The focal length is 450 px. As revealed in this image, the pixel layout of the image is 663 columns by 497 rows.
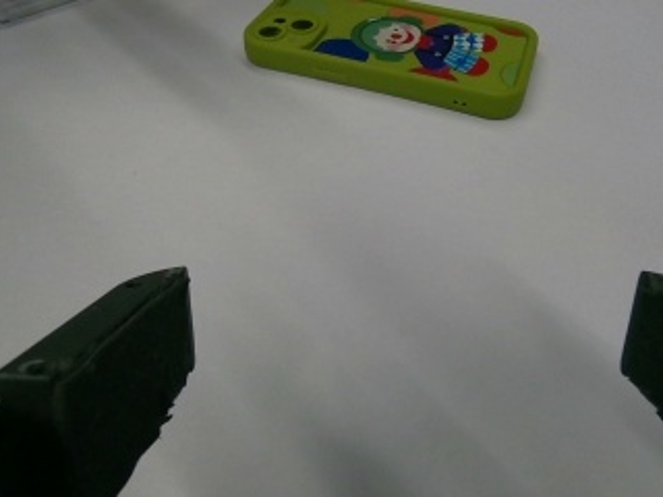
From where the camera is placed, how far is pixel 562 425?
129mm

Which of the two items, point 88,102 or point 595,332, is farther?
point 88,102

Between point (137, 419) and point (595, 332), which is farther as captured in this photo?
point (595, 332)

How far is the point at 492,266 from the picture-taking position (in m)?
0.163

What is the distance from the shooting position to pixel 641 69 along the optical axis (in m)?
0.231

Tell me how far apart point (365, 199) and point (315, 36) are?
110 millimetres

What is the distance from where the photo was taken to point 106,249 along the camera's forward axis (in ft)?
0.590

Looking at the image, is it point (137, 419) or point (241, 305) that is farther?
point (241, 305)

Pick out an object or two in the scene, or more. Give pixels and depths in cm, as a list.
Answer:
- green phone case [394, 54]: 22.9 cm

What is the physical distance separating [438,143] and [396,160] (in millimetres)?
22

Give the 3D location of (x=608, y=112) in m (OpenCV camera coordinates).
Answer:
(0.136, -0.067, 0.211)

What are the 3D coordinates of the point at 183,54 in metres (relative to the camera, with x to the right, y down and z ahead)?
(-0.083, -0.109, 0.258)

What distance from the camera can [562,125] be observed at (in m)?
0.208

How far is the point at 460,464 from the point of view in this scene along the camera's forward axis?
125mm

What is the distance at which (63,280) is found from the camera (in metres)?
0.172

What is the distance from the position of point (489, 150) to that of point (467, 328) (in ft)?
0.300

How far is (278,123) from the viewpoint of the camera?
21.8 centimetres

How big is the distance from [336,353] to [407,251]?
0.048 m
